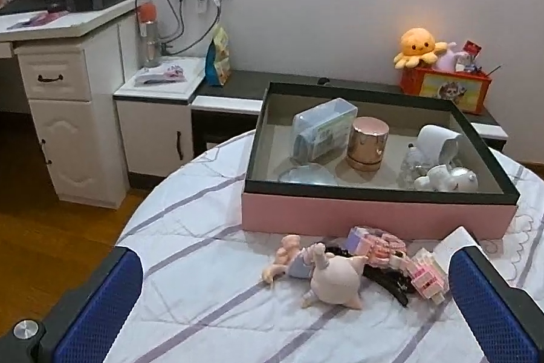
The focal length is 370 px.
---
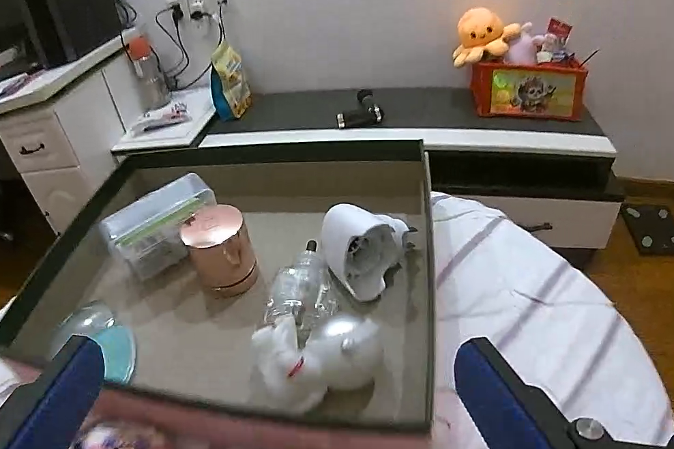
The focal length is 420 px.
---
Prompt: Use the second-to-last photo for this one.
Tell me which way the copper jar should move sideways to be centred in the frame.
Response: left

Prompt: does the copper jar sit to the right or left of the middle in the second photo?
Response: left

